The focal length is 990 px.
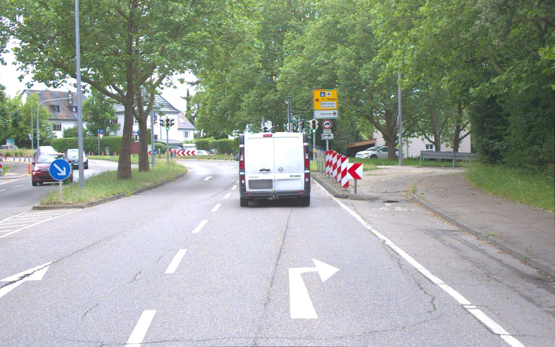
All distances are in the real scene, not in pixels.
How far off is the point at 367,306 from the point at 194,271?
11.2 feet

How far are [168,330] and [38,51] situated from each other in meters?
30.2

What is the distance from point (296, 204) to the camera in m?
26.1

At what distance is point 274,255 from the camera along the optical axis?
46.9 feet

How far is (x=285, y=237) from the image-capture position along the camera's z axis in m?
17.0

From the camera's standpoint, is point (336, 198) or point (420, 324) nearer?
point (420, 324)

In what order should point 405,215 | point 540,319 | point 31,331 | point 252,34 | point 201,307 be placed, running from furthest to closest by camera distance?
point 252,34 → point 405,215 → point 201,307 → point 540,319 → point 31,331

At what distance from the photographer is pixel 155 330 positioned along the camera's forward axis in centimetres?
853

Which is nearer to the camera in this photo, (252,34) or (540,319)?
(540,319)

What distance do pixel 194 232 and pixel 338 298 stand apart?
8.22m

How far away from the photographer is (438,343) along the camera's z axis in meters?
8.04

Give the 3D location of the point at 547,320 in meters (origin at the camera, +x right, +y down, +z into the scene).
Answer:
(2.52, 1.38, 9.17)

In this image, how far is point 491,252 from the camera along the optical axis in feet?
49.5

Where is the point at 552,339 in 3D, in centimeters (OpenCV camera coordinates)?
(232, 141, 829)

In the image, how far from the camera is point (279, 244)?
15.9 meters

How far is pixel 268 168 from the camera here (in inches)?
976

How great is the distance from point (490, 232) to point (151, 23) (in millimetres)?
26432

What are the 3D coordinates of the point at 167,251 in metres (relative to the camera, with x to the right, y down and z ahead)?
(-1.63, 1.22, 14.90)

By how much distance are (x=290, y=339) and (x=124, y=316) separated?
1963 millimetres

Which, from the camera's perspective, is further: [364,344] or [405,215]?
[405,215]

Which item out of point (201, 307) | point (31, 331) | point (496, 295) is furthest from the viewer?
point (496, 295)

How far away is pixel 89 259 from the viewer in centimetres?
1395

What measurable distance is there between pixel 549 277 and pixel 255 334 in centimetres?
519
